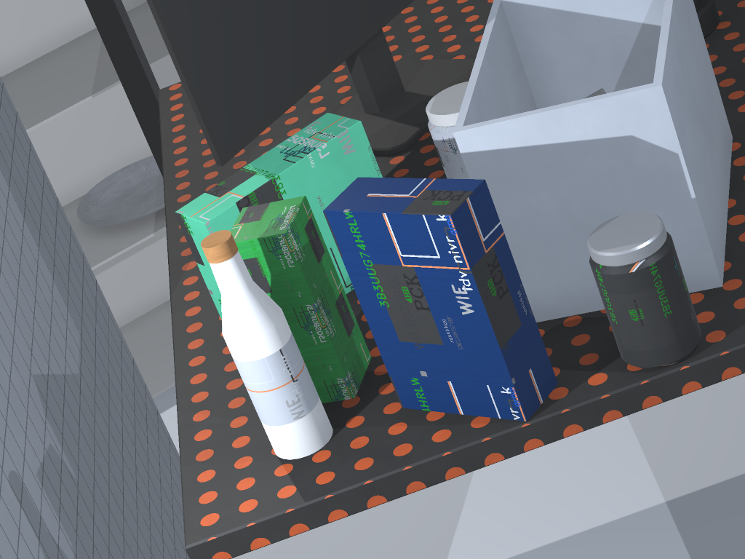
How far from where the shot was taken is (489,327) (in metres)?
1.807

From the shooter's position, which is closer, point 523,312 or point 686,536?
point 523,312

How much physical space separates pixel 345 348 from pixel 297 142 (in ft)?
0.889

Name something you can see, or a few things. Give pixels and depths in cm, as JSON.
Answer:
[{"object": "monitor", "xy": [289, 56], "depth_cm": 238.6}, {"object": "jar", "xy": [643, 290], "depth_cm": 180.9}]

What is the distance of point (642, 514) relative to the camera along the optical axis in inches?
115.12

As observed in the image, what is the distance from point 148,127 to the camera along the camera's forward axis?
330.3 centimetres

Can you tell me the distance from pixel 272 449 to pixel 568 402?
299 mm

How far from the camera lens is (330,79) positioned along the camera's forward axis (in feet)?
8.878

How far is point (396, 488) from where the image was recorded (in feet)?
6.126

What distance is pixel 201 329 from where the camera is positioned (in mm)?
2224

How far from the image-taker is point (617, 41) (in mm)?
2142

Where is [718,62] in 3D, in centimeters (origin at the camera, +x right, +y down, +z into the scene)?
(39.9, -25.0, 235.2)

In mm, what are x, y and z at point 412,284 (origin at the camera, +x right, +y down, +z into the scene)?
(36, 5, 1833)

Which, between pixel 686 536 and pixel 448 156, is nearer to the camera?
pixel 448 156

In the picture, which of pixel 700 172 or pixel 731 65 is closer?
pixel 700 172

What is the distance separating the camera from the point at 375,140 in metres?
2.466

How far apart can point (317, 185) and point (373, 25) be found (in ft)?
1.412

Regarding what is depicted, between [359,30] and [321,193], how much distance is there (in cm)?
40.5
